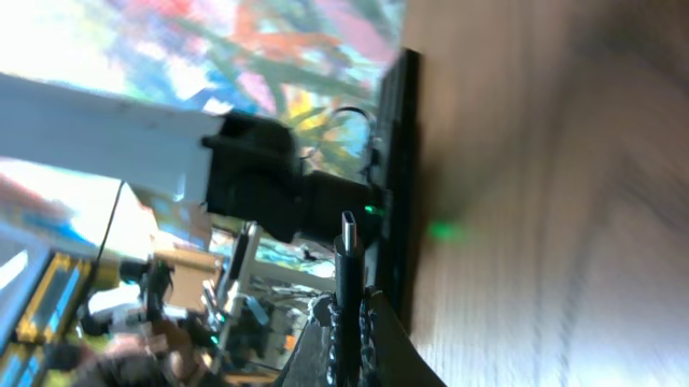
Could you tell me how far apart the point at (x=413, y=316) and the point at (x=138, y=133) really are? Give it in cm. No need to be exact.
24
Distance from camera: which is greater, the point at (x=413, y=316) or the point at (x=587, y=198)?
point at (x=413, y=316)
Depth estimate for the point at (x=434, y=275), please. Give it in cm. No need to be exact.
25
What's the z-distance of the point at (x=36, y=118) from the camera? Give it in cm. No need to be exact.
23
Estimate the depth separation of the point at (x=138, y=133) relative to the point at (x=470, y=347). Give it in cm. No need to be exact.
4
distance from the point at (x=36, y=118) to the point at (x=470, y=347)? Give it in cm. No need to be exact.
31
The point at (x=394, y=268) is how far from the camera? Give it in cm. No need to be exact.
29
